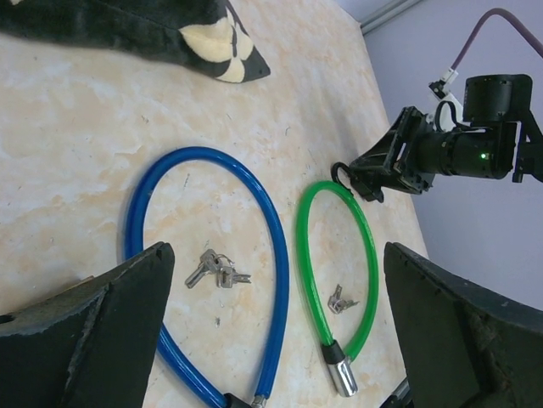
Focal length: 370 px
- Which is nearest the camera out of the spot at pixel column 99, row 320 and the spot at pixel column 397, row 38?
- the spot at pixel column 99, row 320
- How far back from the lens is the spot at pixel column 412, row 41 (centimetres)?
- 84.9 cm
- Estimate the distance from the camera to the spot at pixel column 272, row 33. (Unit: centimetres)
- 51.3 cm
